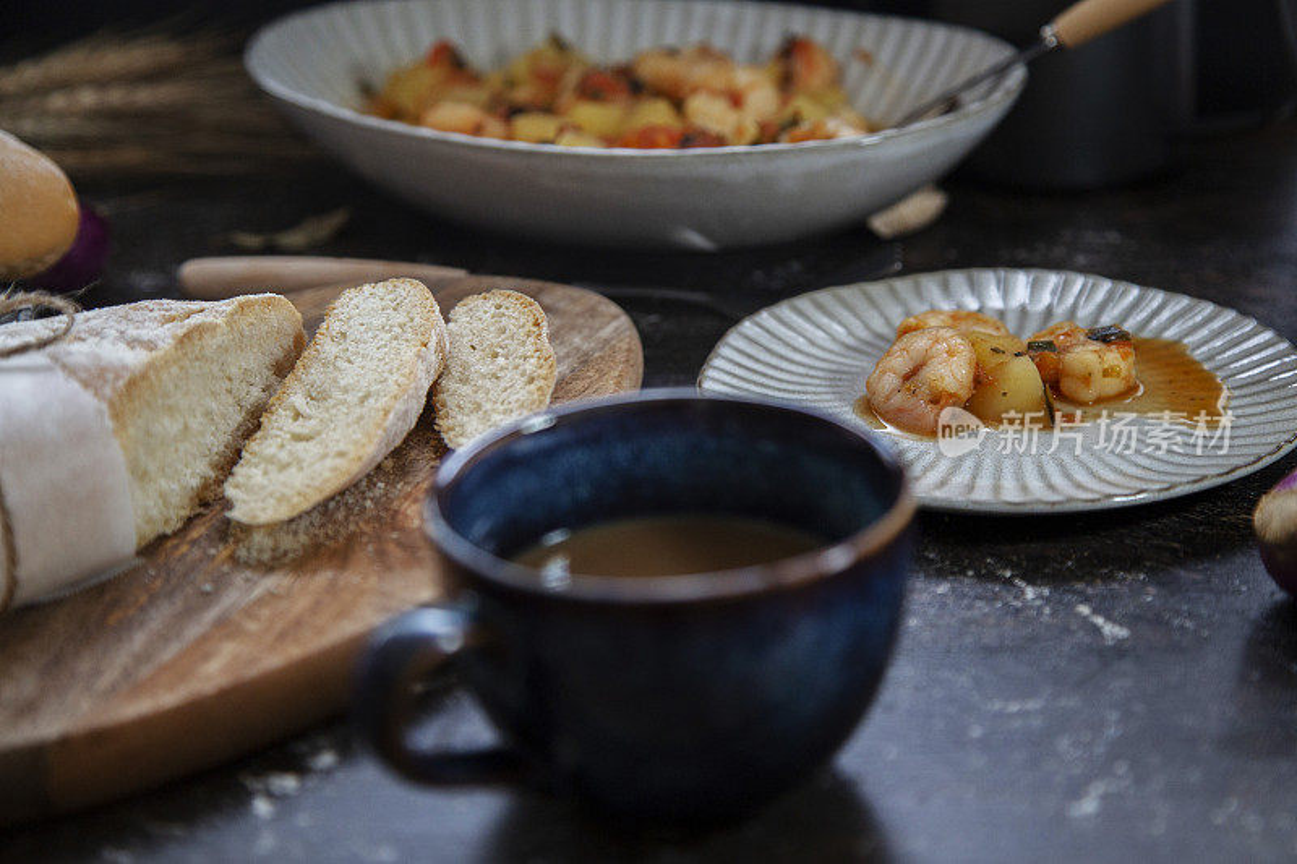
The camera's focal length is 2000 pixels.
### How far is the bread slice at (342,402) from me, looking through this camera? Answer in cm. Format: JSON
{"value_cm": 62.0}

### What depth does the camera see point (1151,36) at? Answer in cm. Format: JSON
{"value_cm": 90.4}

### Quick one: depth of the purple onion at (78,256)? Answer in cm. Format: JSON
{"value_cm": 80.1}

### How far away from the viewer does the blue ceramic mug sit? Answer in cm. Format: JSON
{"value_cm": 44.0}

### So how far away from us is point (707,503) in this picture? Answer in cm. Format: JSON
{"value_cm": 50.6}

